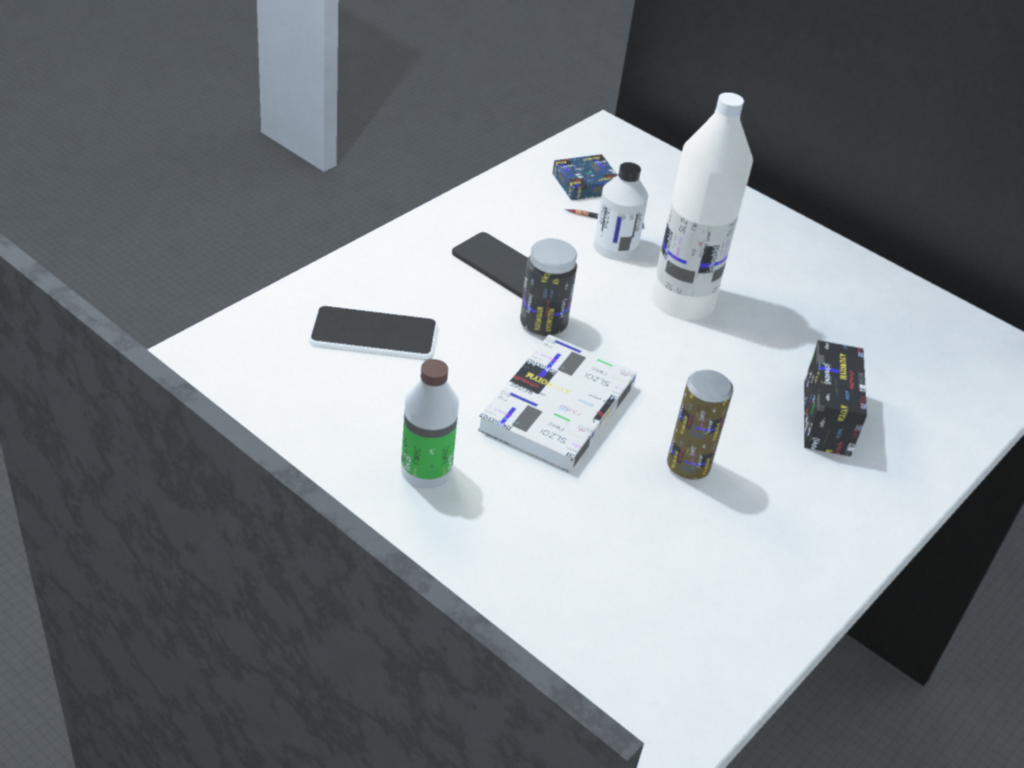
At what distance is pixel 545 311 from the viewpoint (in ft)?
5.437

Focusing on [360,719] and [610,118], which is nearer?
[360,719]

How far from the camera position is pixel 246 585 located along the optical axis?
1214mm

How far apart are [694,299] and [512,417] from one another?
341mm

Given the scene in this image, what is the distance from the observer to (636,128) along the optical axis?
2.104m

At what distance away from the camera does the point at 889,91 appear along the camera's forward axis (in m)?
1.834

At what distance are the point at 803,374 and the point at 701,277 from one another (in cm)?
18.3

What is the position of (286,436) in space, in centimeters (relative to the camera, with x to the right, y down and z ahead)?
(-26.2, 6.1, 151.0)

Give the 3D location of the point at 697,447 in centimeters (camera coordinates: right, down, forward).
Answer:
(21.2, 7.3, 148.2)

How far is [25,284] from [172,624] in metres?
0.400

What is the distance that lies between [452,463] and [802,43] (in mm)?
872

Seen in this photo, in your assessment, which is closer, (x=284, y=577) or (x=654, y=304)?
(x=284, y=577)

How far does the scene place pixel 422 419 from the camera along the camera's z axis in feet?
4.595

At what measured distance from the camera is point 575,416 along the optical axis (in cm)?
154.9

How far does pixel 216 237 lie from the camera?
310.0 cm

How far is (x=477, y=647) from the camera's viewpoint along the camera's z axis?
3.201 feet

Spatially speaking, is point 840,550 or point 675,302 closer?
point 840,550
